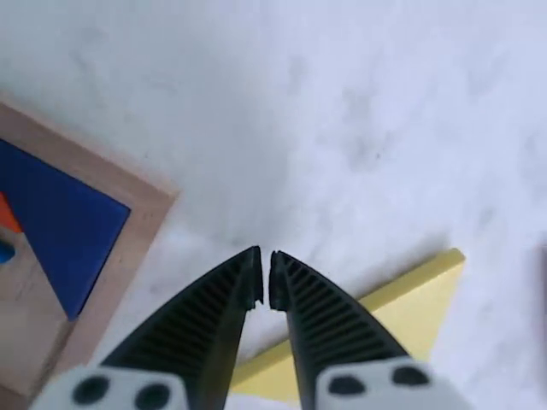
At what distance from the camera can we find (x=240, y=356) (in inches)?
5.65

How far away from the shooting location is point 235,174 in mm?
118

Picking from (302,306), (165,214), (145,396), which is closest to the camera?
(145,396)

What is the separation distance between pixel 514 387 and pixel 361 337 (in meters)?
0.099

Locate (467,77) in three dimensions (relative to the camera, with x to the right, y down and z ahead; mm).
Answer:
(51, -35, 106)

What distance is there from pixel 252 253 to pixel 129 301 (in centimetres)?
5.3

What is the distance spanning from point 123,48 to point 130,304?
85 millimetres

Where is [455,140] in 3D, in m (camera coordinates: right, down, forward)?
(0.050, -0.019, 0.112)

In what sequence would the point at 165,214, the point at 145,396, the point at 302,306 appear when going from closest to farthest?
the point at 145,396 → the point at 302,306 → the point at 165,214

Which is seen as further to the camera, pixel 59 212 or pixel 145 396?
pixel 59 212

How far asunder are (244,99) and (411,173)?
54 millimetres

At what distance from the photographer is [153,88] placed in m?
0.109

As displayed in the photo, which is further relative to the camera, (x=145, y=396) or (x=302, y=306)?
(x=302, y=306)

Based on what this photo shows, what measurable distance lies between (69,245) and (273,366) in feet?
0.262

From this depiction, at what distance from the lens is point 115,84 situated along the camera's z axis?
0.108m

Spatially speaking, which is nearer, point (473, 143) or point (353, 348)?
point (353, 348)

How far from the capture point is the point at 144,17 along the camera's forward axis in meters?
0.102

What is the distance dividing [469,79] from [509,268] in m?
0.064

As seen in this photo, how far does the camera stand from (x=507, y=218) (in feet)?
0.396

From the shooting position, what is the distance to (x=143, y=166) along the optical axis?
0.118m

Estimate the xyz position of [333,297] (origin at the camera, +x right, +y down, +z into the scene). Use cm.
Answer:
(1.3, 2.4, 10.0)

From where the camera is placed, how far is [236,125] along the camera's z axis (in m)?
0.112

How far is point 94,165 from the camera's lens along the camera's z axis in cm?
11.2
